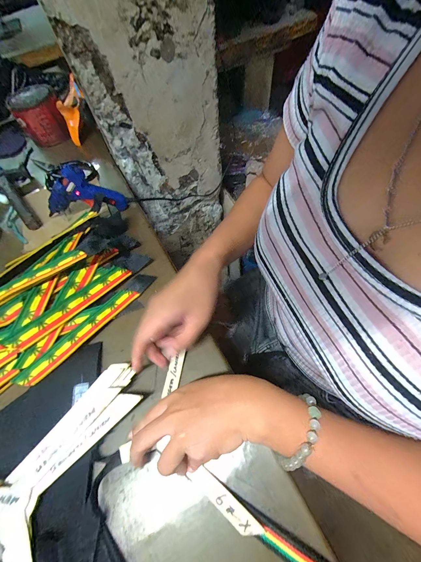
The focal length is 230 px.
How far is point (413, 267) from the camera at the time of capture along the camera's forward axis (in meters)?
0.137

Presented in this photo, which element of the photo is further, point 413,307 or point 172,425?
point 172,425

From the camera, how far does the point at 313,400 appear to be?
21.1 cm

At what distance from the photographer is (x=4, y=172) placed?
0.508 m

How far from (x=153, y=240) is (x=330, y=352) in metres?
0.320

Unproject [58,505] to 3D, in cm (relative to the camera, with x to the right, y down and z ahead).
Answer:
(-15.1, 22.3, 23.3)

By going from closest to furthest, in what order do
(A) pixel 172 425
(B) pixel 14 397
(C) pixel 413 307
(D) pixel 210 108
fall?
(C) pixel 413 307
(A) pixel 172 425
(B) pixel 14 397
(D) pixel 210 108

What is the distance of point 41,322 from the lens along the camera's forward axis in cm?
31.3

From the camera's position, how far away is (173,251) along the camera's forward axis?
689 millimetres

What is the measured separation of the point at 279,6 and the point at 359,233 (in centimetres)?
99.9

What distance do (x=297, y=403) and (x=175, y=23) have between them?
1.566ft

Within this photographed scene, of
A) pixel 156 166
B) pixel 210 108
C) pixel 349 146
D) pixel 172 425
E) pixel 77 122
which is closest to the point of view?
pixel 349 146

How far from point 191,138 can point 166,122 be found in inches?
2.26

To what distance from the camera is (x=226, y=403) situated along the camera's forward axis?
20.7cm

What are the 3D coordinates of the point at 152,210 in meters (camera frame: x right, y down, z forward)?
(-0.142, -0.171, 0.573)

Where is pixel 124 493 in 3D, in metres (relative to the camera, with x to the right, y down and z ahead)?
(-0.090, 0.223, 0.246)

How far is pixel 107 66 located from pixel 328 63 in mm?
295

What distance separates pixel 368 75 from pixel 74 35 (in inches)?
13.47

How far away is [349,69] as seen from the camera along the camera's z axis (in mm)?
163

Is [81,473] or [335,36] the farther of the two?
[81,473]

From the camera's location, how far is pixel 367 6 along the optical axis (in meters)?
0.155

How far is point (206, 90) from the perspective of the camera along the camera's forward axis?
1.292 feet

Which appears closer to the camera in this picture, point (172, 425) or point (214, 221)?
point (172, 425)
